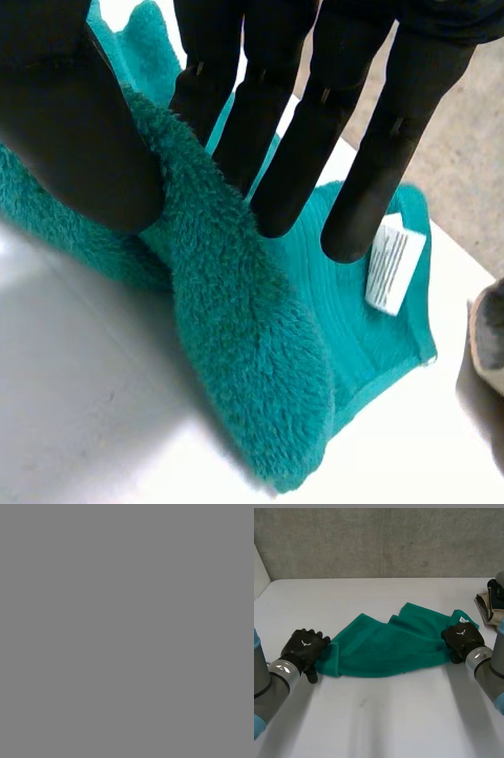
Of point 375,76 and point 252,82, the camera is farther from point 375,76.
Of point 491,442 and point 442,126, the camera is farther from point 442,126.
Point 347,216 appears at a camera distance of 0.125 m.
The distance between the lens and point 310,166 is 0.131 m.
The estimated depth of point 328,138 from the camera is 0.130 m.
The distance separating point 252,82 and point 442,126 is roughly 0.517 m.
